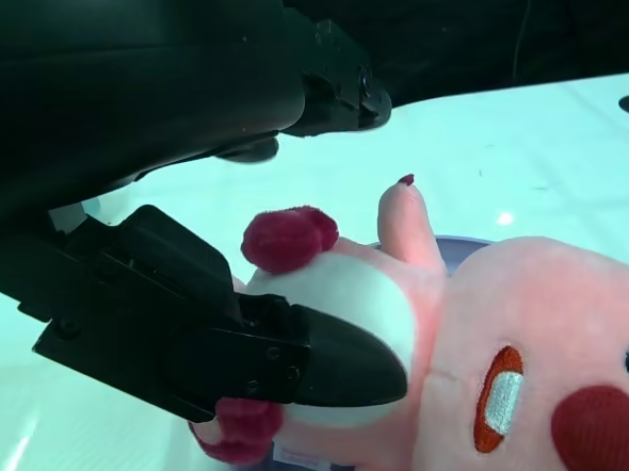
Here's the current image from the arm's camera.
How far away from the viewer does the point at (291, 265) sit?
Around 15.0 centimetres.

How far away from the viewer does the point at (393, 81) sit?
Around 69.8 centimetres.

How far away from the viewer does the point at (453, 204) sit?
Around 32.8 centimetres.

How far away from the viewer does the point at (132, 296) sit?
Around 8.0 centimetres.

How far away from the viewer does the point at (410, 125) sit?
Around 43.2 centimetres.

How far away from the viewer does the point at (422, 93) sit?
Around 70.1 centimetres.

